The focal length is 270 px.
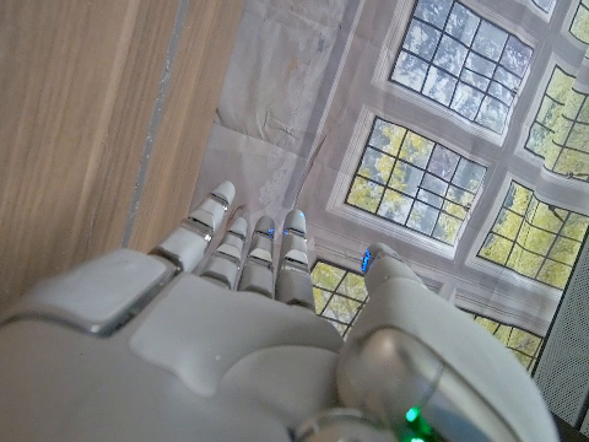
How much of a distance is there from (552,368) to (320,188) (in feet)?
4.471

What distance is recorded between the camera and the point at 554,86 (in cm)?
61.8

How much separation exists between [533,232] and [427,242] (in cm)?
29.9

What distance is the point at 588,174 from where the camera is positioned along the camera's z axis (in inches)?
26.30

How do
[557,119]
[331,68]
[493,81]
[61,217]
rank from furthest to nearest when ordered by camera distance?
1. [557,119]
2. [493,81]
3. [331,68]
4. [61,217]

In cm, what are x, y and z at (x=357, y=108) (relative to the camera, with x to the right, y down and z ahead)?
(11.8, -19.7, 53.8)

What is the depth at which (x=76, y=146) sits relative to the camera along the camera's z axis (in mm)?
160

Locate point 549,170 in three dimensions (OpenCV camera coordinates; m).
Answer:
(0.584, -0.107, 0.679)

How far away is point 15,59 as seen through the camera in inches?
4.29

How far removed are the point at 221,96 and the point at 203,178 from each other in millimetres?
146

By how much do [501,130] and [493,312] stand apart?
0.377 m

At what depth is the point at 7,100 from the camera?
11.0 centimetres

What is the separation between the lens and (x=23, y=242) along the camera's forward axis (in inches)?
5.37

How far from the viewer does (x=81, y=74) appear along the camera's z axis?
149mm

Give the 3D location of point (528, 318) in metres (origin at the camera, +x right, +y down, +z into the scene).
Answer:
(0.570, 0.223, 0.708)

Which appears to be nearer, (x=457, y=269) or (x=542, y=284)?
(x=457, y=269)

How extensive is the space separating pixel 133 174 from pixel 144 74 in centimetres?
8.1

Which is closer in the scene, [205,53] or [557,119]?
[205,53]

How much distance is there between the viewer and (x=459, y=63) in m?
0.562

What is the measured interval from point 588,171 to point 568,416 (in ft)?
3.320

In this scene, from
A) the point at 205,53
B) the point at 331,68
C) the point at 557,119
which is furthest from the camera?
the point at 557,119

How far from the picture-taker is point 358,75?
0.534 m
